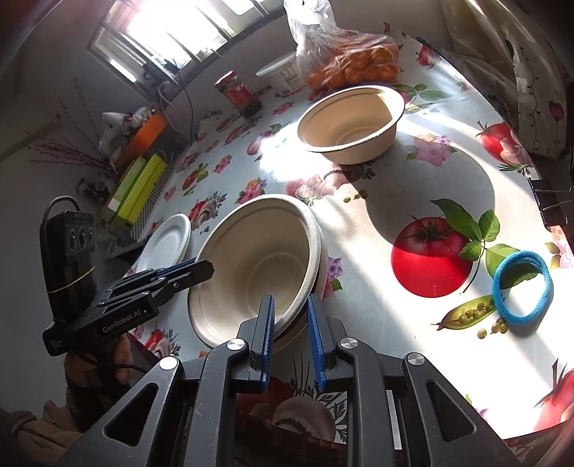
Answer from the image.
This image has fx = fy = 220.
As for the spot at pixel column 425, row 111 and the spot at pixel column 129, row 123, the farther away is the spot at pixel column 129, row 123.
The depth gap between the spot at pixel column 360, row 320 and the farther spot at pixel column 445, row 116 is 29 mm.
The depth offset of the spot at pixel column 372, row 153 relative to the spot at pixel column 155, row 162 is -483 mm.
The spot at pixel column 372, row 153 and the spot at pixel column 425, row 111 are 125 mm apart.
